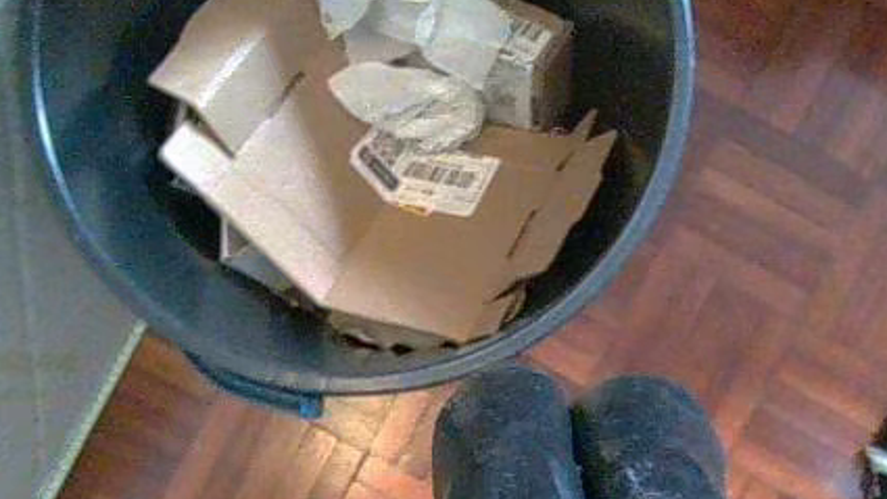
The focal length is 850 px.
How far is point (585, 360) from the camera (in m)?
0.665
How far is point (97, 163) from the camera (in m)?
0.417
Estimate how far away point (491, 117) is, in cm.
54.4
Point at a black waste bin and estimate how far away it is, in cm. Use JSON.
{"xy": [656, 103], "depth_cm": 39.6}
